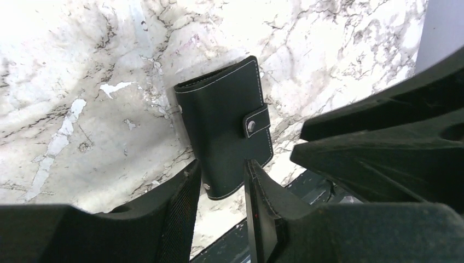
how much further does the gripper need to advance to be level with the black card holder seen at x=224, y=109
around 5.0 centimeters
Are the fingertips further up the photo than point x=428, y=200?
yes
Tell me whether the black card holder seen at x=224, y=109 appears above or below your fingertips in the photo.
above
